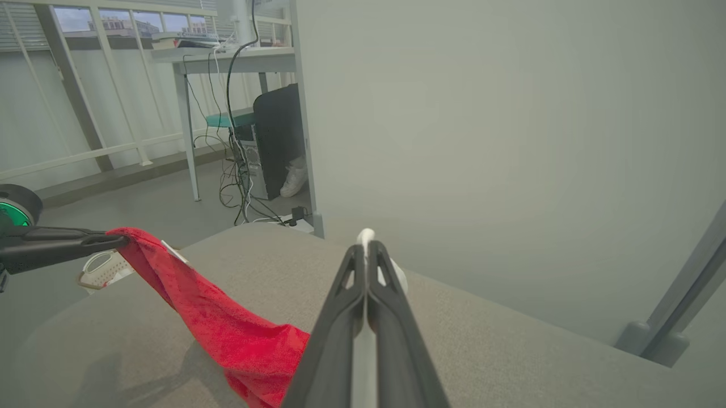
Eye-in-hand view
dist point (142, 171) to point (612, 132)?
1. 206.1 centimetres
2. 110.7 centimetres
1.

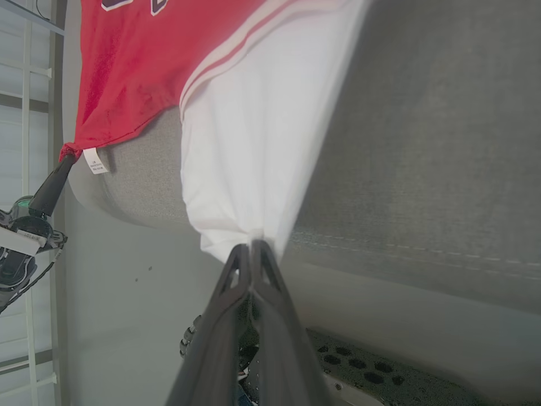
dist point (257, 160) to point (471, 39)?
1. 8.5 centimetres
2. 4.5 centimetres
1.

